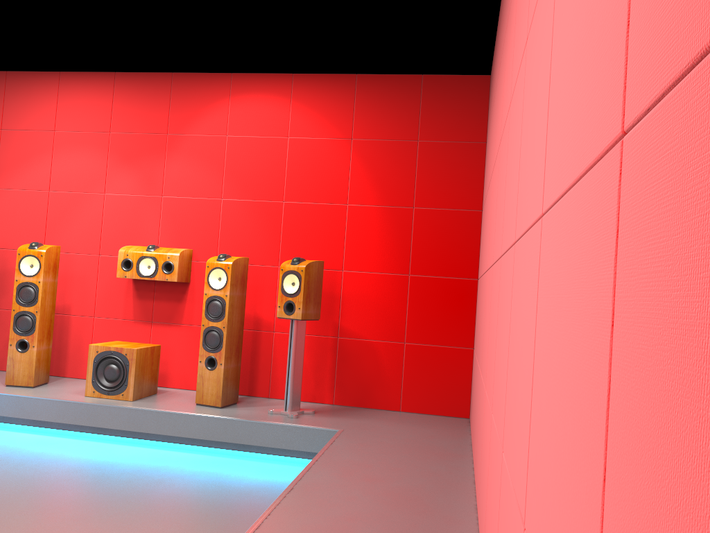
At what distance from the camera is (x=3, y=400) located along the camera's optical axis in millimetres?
4157

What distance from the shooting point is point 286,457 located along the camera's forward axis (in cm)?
398

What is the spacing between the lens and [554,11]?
39.6 inches

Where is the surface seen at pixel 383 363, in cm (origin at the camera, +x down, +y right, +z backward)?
(71, 21, -453)

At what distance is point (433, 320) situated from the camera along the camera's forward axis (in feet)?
14.7

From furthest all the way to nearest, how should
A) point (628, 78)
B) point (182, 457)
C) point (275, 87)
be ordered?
1. point (275, 87)
2. point (182, 457)
3. point (628, 78)

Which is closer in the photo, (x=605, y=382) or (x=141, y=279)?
(x=605, y=382)

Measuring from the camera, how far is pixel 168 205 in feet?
16.0

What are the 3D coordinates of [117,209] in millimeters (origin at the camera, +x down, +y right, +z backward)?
(-455, -1911, -4948)

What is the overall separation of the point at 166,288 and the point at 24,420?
1.34 meters

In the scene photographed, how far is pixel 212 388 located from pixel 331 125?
213cm

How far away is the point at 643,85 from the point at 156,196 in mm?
4812

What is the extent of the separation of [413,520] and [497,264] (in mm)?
1029

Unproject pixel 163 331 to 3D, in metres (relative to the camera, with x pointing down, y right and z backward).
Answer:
(0.51, -1.50, -4.83)

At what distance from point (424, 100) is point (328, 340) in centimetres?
192

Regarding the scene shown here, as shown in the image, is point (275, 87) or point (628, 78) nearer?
point (628, 78)

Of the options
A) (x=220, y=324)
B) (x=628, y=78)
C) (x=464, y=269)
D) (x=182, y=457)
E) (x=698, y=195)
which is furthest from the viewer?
(x=464, y=269)

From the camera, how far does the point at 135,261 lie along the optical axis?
465 centimetres

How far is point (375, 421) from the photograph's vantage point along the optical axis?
4093 mm

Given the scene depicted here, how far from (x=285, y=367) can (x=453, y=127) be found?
2187 mm

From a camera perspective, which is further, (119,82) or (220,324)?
(119,82)

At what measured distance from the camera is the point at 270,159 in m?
4.75

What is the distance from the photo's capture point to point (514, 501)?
3.74 feet
